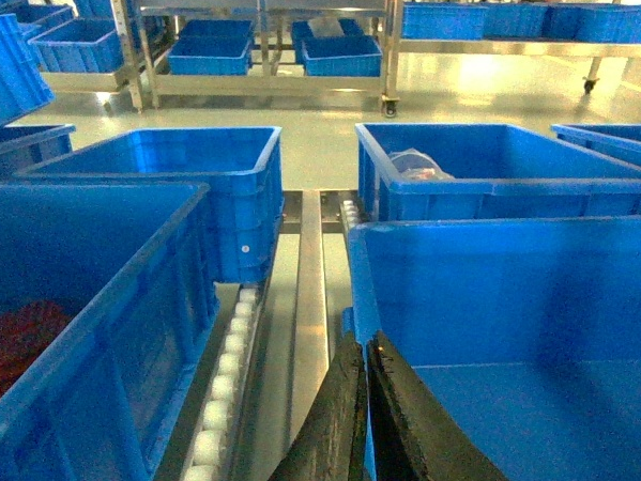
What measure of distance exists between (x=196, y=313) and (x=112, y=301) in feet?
0.673

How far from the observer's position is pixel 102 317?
0.839 feet

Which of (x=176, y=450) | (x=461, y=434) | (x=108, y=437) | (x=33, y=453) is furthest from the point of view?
(x=176, y=450)

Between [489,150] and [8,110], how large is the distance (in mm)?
940

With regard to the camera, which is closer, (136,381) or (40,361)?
(40,361)

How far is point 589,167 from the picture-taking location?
0.675m

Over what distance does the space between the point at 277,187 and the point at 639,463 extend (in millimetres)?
666

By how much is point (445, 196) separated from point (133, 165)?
0.673 m

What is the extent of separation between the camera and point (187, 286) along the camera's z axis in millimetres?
440

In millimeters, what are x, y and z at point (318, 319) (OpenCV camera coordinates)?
(-3, 101, 549)

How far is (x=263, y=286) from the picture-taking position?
2.045 feet

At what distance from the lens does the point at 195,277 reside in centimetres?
46.5

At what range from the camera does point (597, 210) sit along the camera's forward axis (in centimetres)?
53.3

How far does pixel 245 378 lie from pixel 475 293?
0.826 ft

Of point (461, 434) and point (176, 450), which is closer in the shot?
point (461, 434)

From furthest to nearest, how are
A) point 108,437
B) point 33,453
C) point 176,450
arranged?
1. point 176,450
2. point 108,437
3. point 33,453

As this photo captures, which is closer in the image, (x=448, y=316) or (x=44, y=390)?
(x=44, y=390)

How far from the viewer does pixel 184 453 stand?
382mm

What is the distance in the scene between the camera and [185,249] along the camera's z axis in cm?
43.4

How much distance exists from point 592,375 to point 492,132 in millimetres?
642

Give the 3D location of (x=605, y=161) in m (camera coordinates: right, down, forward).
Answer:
(0.427, -0.118, 0.640)

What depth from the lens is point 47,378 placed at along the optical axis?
0.205 meters

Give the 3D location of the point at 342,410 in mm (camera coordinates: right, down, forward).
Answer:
(4, 30, 74)
